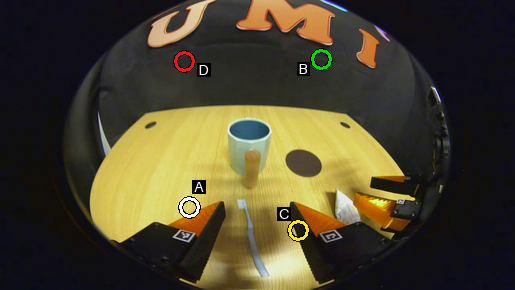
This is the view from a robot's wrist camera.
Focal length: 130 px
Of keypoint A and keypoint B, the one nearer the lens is keypoint A.
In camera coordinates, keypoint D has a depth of 0.367 m.
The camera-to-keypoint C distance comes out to 0.095 m.
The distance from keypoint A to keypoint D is 0.608 m.
